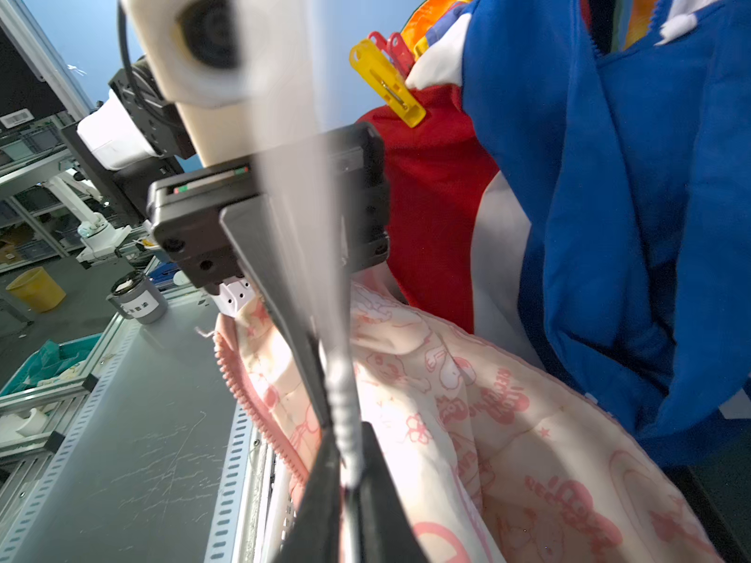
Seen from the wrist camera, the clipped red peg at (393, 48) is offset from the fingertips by 3 centimetres right.
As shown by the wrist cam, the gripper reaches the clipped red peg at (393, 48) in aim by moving up.
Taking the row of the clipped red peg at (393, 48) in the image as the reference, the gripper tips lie below it.
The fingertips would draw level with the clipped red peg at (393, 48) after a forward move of 18 centimetres.
